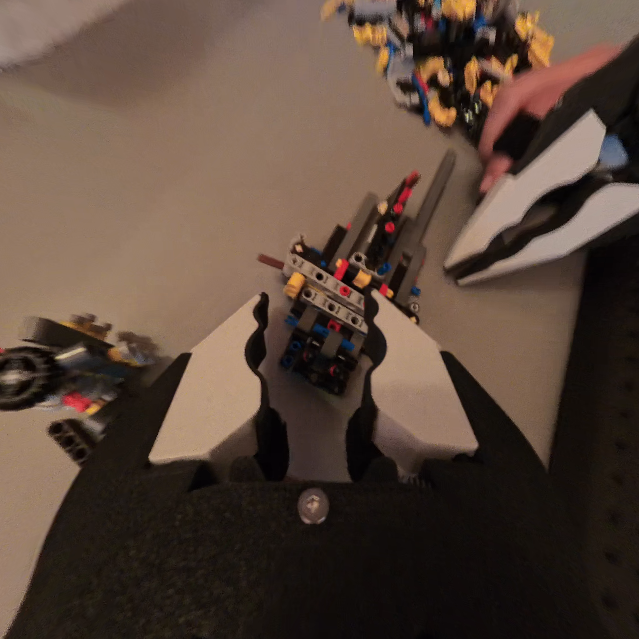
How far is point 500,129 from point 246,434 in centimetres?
25.1

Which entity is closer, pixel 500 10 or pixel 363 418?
pixel 363 418

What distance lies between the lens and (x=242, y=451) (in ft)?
0.222

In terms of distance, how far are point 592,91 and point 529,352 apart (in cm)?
15.7

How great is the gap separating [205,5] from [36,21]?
0.123m

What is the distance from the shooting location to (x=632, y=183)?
0.150 metres

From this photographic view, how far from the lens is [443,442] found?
0.064m

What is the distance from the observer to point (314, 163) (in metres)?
0.205

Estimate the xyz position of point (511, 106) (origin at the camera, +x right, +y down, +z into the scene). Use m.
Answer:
(0.133, -0.147, 0.185)

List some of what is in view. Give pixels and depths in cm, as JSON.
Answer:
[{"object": "dark strip", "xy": [605, 380], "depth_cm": 18.8}, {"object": "beige table", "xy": [155, 207], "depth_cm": 16.9}, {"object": "wheeled part-built model", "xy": [52, 373], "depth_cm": 8.9}, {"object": "black holed beam", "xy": [69, 442], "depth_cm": 12.5}]

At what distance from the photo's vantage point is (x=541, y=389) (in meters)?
0.197

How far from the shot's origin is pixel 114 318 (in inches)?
5.80

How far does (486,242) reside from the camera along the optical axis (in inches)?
6.87

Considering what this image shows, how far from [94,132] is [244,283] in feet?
0.451

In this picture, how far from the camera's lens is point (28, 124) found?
164 millimetres

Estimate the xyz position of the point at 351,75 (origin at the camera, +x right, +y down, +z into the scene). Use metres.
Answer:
(0.029, -0.218, 0.239)

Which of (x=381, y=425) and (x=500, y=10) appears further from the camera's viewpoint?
(x=500, y=10)

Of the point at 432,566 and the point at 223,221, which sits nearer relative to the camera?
the point at 432,566
